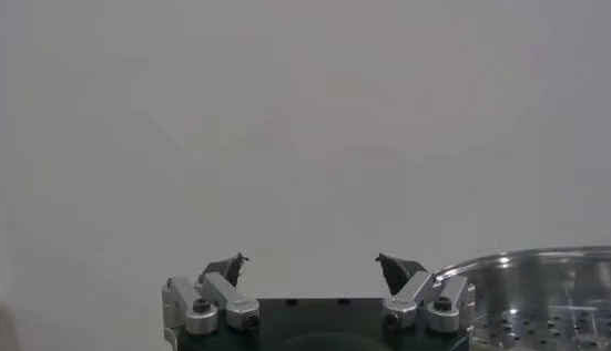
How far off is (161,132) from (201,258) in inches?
9.07

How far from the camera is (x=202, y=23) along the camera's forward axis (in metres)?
0.612

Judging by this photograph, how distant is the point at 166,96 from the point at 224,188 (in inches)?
7.31

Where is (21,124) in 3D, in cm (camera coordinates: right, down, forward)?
(-49.1, -8.8, 60.7)

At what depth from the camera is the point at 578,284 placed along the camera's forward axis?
44.1 cm

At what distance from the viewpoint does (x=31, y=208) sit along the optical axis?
61.5cm

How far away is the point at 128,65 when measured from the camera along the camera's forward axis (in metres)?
0.611

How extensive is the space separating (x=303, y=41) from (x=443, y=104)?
0.260 meters

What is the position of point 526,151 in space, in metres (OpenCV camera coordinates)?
(0.377, -0.042, 0.634)

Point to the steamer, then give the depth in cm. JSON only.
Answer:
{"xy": [557, 305], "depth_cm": 44.5}

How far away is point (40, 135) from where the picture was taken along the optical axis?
2.000ft

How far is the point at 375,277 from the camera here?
0.646 meters

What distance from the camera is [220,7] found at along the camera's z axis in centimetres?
61.1

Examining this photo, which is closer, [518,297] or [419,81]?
[518,297]

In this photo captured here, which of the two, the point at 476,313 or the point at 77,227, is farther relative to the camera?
the point at 77,227

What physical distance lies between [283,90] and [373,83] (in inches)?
6.02

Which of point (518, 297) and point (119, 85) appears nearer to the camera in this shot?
point (518, 297)

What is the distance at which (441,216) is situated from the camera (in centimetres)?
64.1
